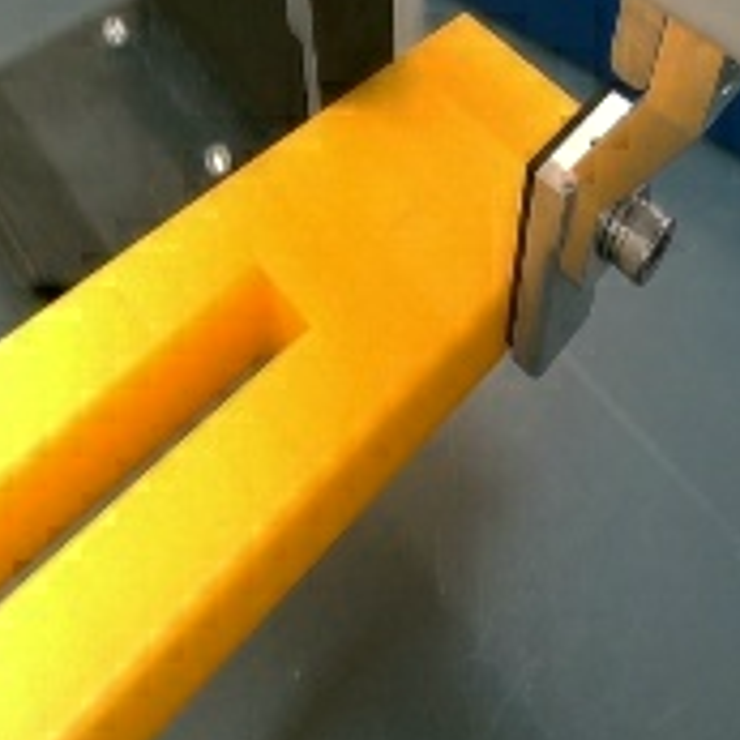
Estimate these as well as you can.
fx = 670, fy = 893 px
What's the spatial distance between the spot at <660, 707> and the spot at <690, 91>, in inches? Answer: 5.2
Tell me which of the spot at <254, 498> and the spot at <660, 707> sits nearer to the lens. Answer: spot at <254, 498>
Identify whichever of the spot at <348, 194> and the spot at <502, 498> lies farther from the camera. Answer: spot at <502, 498>
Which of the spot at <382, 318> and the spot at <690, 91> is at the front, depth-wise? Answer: spot at <690, 91>
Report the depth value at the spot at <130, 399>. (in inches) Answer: 4.9
